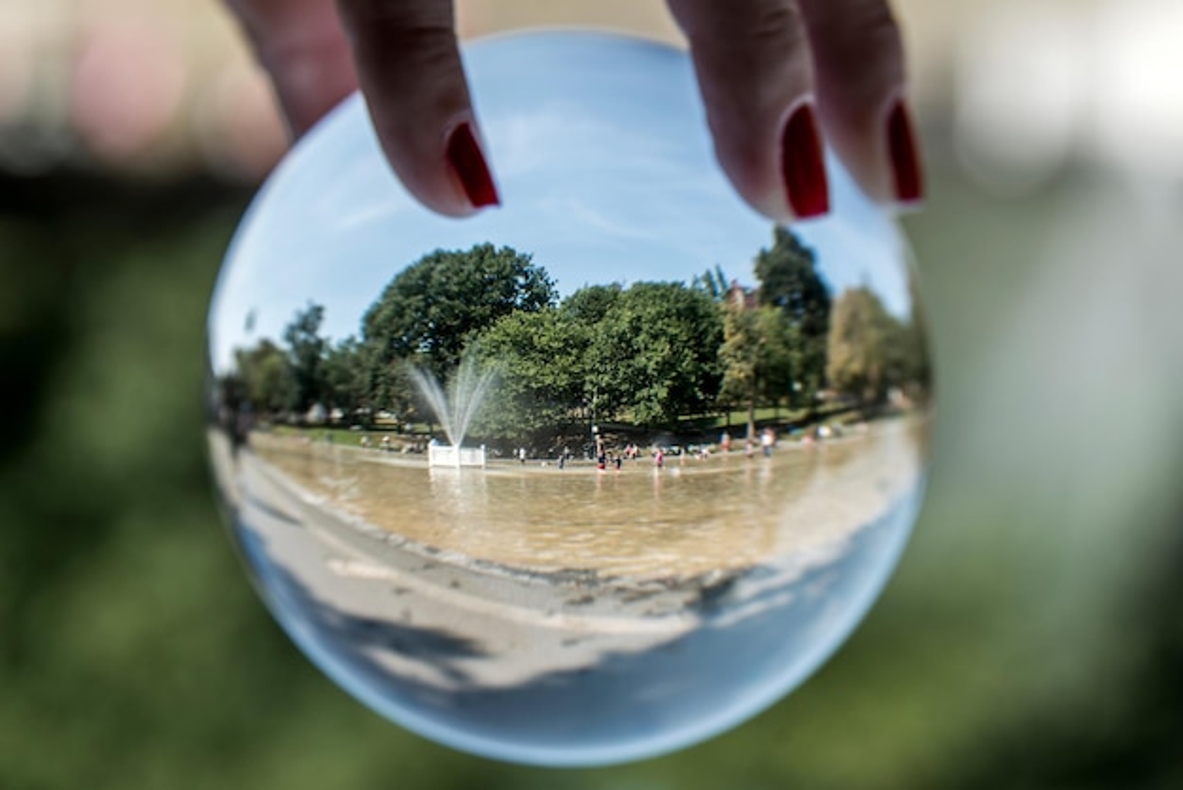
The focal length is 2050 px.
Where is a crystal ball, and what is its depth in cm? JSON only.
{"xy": [565, 418], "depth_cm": 21.6}
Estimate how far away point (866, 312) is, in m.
0.235
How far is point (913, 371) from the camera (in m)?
0.244
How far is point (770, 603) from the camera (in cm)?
22.9
